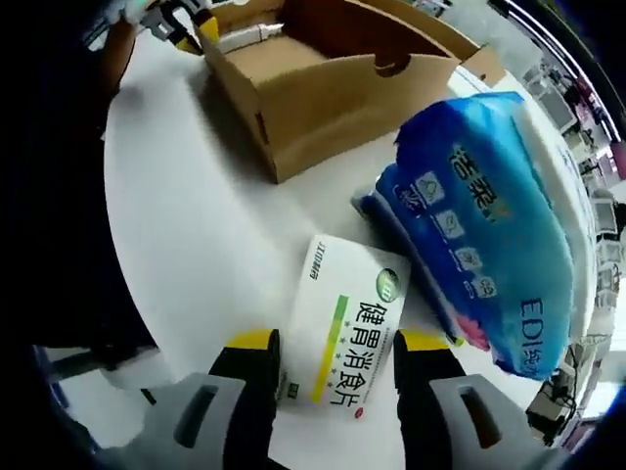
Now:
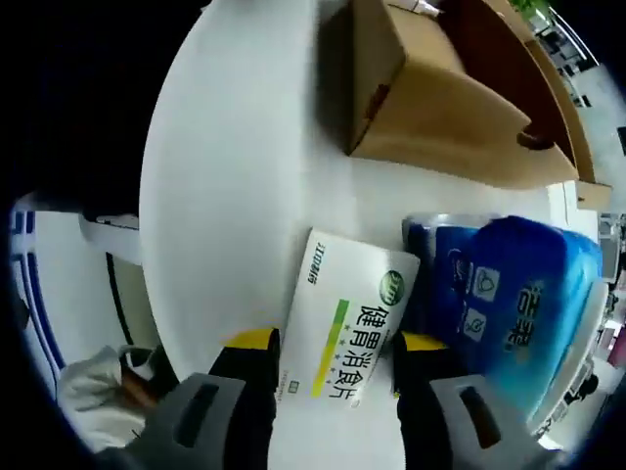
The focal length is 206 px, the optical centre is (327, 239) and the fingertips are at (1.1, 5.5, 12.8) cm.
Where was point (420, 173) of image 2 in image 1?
[346, 157]
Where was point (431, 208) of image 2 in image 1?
[370, 177]
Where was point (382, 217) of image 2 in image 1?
[337, 214]
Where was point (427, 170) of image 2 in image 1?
[350, 150]
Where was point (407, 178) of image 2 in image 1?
[335, 169]
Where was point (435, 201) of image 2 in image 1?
[371, 169]
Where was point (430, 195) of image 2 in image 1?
[361, 168]
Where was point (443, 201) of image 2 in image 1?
[377, 165]
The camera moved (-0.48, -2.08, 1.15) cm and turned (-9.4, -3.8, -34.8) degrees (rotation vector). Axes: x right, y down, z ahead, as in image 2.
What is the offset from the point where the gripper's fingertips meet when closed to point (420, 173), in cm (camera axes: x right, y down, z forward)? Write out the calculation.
Same point in image 1: (346, 157)
Lens distortion: too large to triangulate
Estimated depth ~ 13.3 cm
Right of the camera ~ 6.7 cm
Down from the camera ~ -4.7 cm
From the fingertips = (right, down, depth) - fingertips = (6.7, -4.7, 13.3) - (1.1, 5.5, 12.8) = (5.6, -10.2, 0.5) cm
Between the fingers? no
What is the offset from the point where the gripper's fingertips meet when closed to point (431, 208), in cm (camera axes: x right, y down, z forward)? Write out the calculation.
Same point in image 1: (370, 177)
Lens distortion: too large to triangulate
Estimated depth ~ 13.6 cm
Right of the camera ~ 7.6 cm
Down from the camera ~ -2.3 cm
From the fingertips = (right, down, depth) - fingertips = (7.6, -2.3, 13.6) - (1.1, 5.5, 12.8) = (6.5, -7.8, 0.8) cm
Between the fingers? no
